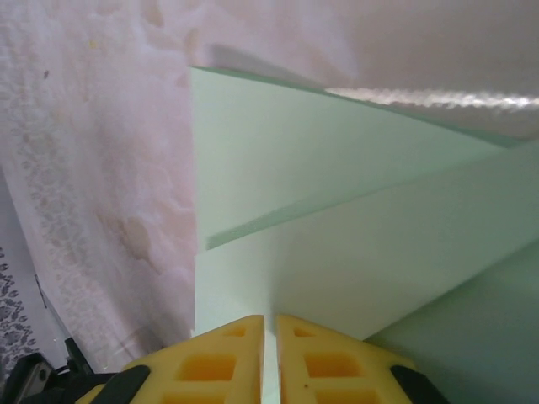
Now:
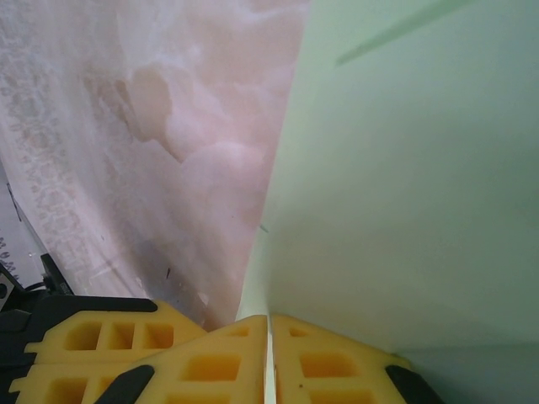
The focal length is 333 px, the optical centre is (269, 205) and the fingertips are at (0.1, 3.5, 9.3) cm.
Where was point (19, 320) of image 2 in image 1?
[57, 395]
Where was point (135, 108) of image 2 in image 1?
[130, 239]
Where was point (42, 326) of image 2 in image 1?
[70, 397]
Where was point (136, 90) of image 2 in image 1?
[129, 229]
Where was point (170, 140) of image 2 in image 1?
[152, 261]
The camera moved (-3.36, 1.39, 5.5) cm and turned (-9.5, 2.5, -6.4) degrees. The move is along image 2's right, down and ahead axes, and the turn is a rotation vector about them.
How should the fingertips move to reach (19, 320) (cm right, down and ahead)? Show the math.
In image 1: (57, 395)
Lens distortion: small, but the shift is too small to rely on once the turn is undone
Estimated depth ≈ 10.5 cm
Right of the camera = (x - centre x) × depth / focal length = (19 - 269) × 10.5 / 333 = -7.9 cm
Down from the camera = (y - centre y) × depth / focal length = (320 - 205) × 10.5 / 333 = 3.6 cm
From the fingertips = (right, down, depth) - fingertips = (-7.9, 3.6, 10.5) - (0.1, 3.5, 9.3) = (-8.0, 0.1, 1.2) cm
Between the fingers? no
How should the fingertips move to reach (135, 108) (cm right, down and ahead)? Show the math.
In image 1: (130, 239)
Lens distortion: small
With the camera's turn undone = (130, 239) rotated by (9.5, -2.5, 6.4) degrees = (113, 167)
Disparity in y = 167 - 108 = 59 px
Pixels from centre = 167 - 205 = -38 px
Depth = (focal length × move down - pixels from centre × move ahead) / disparity = (333 × 1.39 - (-38) × 5.5) / 59 = (462.87 - (-209)) / 59 = 671.87 / 59 = 11.4 cm
Right of the camera = (x - centre x) × depth / focal length = (135 - 269) × 11.4 / 333 = -4.6 cm
Down from the camera = (y - centre y) × depth / focal length = (108 - 205) × 11.4 / 333 = -3.3 cm
From the fingertips = (right, down, depth) - fingertips = (-4.6, -3.3, 11.4) - (0.1, 3.5, 9.3) = (-4.7, -6.8, 2.1) cm
Between the fingers? no
